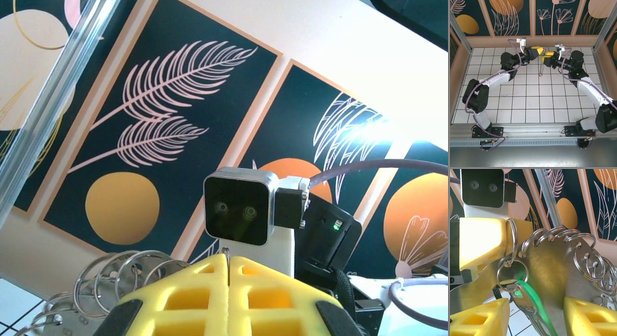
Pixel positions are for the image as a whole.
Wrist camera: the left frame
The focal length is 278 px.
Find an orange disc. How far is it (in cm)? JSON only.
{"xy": [122, 209], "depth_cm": 66.2}
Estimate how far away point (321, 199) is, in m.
0.23
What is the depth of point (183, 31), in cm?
64.6
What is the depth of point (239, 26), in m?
0.65
